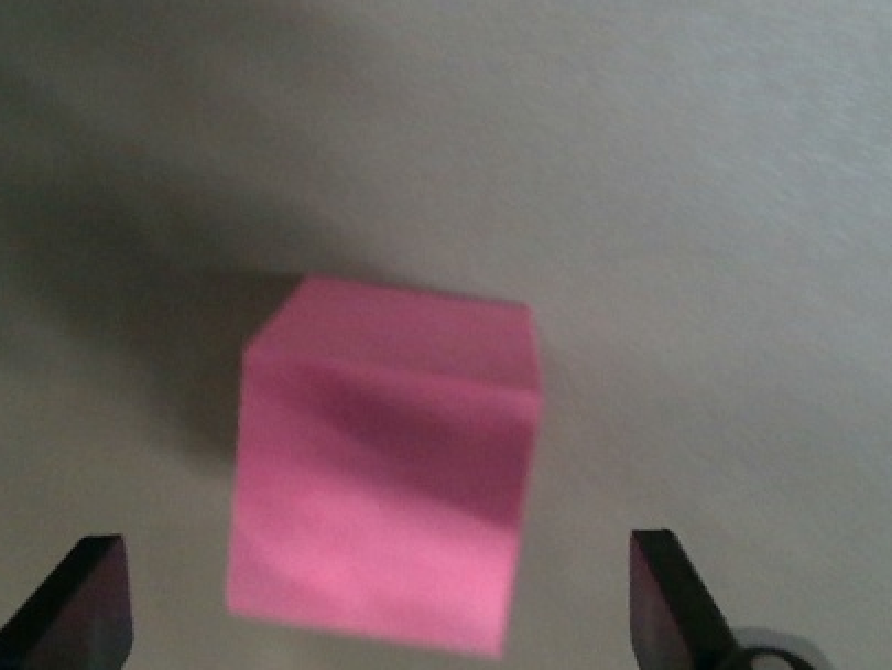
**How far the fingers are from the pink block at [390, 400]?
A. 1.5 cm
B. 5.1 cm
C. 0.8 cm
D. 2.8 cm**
D.

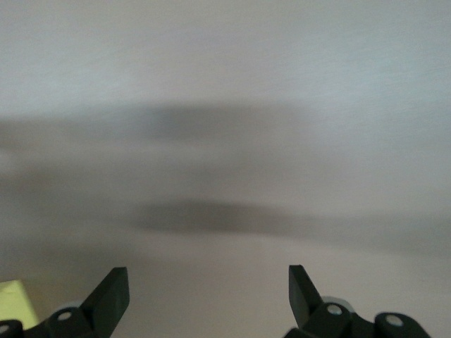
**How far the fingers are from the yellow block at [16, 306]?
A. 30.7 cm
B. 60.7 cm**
A.

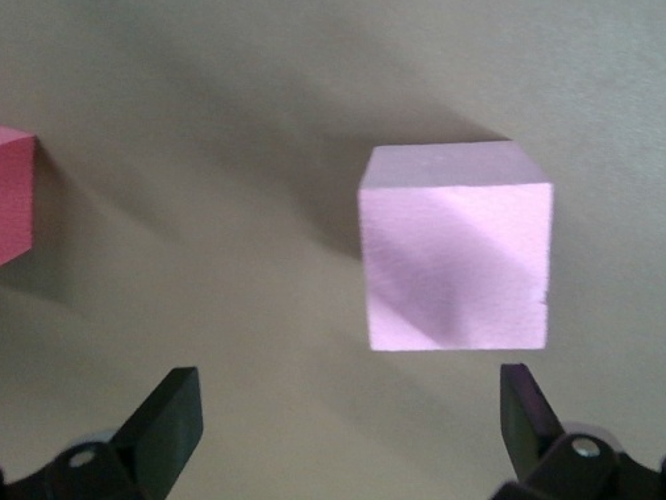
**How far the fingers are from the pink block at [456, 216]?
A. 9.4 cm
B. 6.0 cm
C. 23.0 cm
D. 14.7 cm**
B.

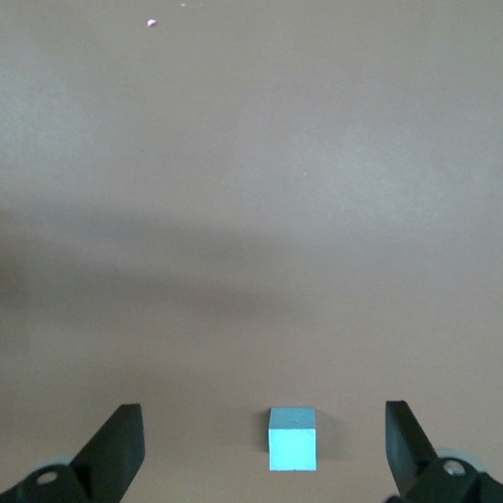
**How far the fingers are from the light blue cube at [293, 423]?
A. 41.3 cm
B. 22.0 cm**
A.

